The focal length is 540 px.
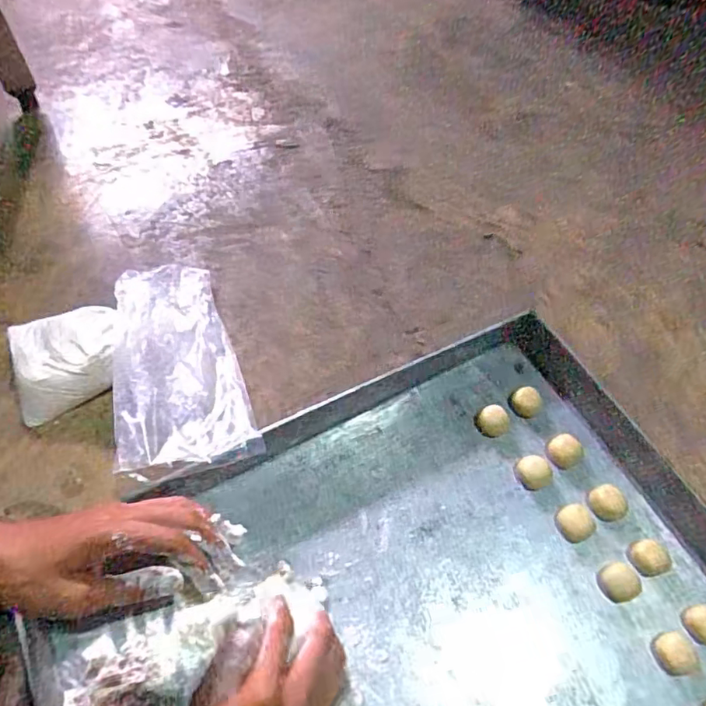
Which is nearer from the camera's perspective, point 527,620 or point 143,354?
point 527,620

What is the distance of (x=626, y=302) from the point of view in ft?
1.987

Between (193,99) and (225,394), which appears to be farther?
(193,99)

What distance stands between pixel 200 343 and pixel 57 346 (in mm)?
133

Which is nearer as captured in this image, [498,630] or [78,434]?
[498,630]

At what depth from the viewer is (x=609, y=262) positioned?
2.065 ft

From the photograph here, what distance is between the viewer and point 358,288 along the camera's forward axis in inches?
24.05

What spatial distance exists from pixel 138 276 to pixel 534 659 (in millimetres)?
500

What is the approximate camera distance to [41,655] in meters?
0.401

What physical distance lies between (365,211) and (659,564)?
0.472 meters

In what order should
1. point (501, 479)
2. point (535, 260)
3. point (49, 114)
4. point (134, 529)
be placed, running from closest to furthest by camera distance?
point (134, 529) < point (501, 479) < point (535, 260) < point (49, 114)

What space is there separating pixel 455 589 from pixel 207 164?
0.578 metres

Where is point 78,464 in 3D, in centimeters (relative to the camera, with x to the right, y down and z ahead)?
(-24.9, 10.1, 49.0)

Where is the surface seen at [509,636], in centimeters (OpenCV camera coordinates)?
(12.5, 22.6, 43.1)

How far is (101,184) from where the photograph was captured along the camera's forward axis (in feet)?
2.232

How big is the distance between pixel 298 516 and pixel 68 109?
0.636 m

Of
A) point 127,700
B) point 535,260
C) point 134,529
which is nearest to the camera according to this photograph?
point 134,529

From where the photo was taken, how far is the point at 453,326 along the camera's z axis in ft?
1.900

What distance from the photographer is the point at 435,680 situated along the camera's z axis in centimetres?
41.7

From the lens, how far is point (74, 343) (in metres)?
0.514

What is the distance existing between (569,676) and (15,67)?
0.912m

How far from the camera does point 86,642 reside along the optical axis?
414 mm

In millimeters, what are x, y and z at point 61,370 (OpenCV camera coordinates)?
(-272, 16, 505)
